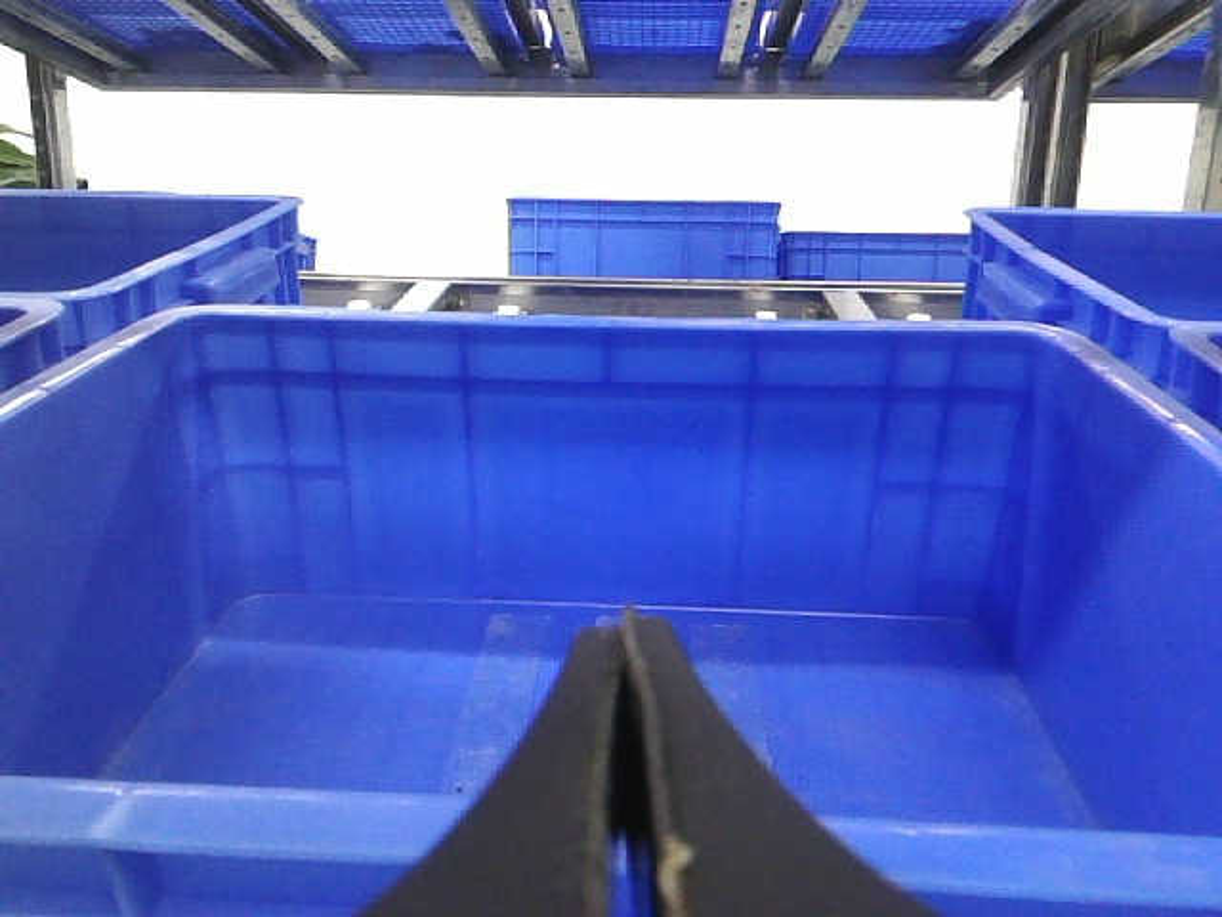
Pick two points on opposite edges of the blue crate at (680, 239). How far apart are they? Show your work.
Real size ≈ 42.4 cm
Edge pixels: (510, 237), (775, 241)
Size in the image = √((775 − 510)² + (241 − 237)²) = 265 px
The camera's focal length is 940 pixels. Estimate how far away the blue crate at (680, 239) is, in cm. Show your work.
Distance = focal length × real size ÷ size in the image = 940 × 42.4 ÷ 265 = 150.4 cm
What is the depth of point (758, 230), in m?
1.494
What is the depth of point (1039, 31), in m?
1.771
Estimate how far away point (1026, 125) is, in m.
1.864
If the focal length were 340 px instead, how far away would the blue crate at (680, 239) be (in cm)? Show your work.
Distance = focal length × real size ÷ size in the image = 340 × 42.4 ÷ 265 = 54.4 cm
